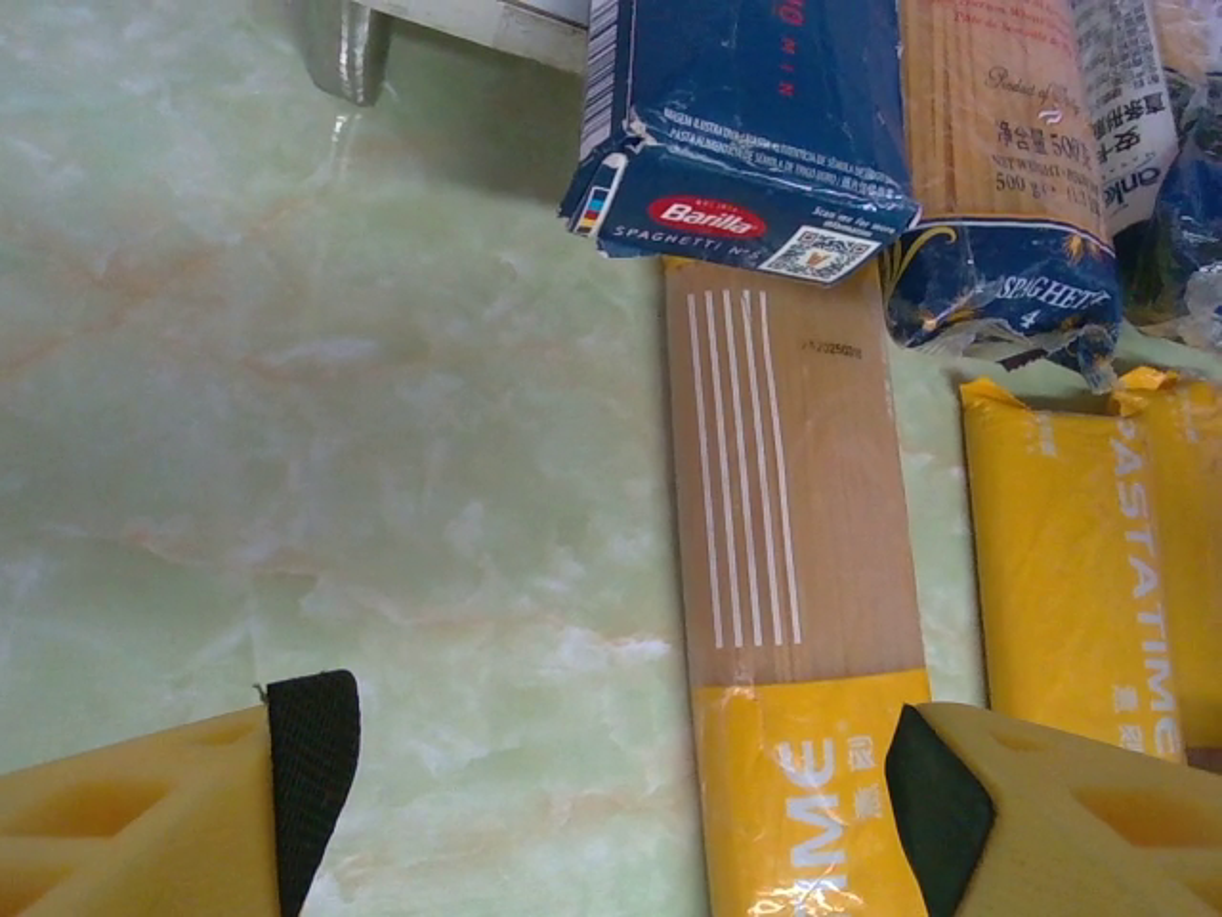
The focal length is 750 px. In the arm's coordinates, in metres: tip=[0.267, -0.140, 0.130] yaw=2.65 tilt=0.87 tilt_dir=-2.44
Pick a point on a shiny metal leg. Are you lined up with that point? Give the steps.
Shiny metal leg: pixel (340, 33)
Spot straight below the gripper: (441, 681)
Gap right in the image ≈ -0.047 m
Gap up in the image ≈ 0.163 m
Image right, in the arm's axes = (cos(yaw), sin(yaw)) = (cos(2.65), sin(2.65)) = (-0.882, 0.472)
Image up, in the arm's axes = (-sin(yaw), cos(yaw)) = (-0.472, -0.882)
Move = gap right × image right + gap up × image up = -0.047 × (-0.882, 0.472) + 0.163 × (-0.472, -0.882) = (-0.035, -0.166) m
Target = tip + move = (0.267, -0.140) + (-0.035, -0.166) = (0.232, -0.306) m
Distance to move = √((-0.035)² + (-0.166)²) = 0.170 m
Lined up (within 0.02 m)? 0.170 ≥ 0.02, so no
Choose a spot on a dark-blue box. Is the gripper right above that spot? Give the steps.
Dark-blue box: pixel (745, 123)
Spot straight below the gripper: (441, 681)
Gap right in the image ≈ 0.031 m
Gap up in the image ≈ 0.106 m
Image right, in the arm's axes = (cos(yaw), sin(yaw)) = (cos(2.65), sin(2.65)) = (-0.882, 0.472)
Image up, in the arm's axes = (-sin(yaw), cos(yaw)) = (-0.472, -0.882)
Move = gap right × image right + gap up × image up = 0.031 × (-0.882, 0.472) + 0.106 × (-0.472, -0.882) = (-0.077, -0.079) m
Target = tip + move = (0.267, -0.140) + (-0.077, -0.079) = (0.190, -0.219) m
Distance to move = √((-0.077)² + (-0.079)²) = 0.110 m
Lined up (within 0.02 m)? 0.110 ≥ 0.02, so no
